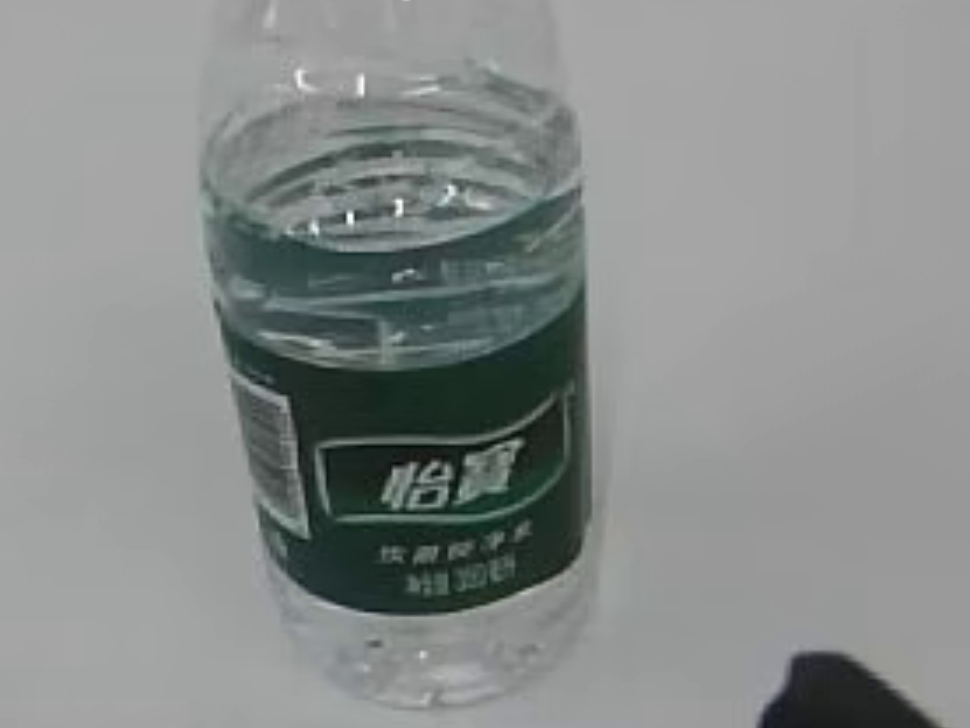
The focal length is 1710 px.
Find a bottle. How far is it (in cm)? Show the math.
Position in the image: (390, 159)
Opposite edges: (201, 192), (579, 176)
Apparent size = √((579 − 201)² + (192 − 176)²) = 378 px
Actual size ≈ 5.9 cm
Distance from the camera = focal length × actual size / apparent size = 1710 × 5.9 / 378 = 26.7 cm
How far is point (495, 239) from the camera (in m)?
0.263
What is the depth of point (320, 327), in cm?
26.6
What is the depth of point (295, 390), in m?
0.274
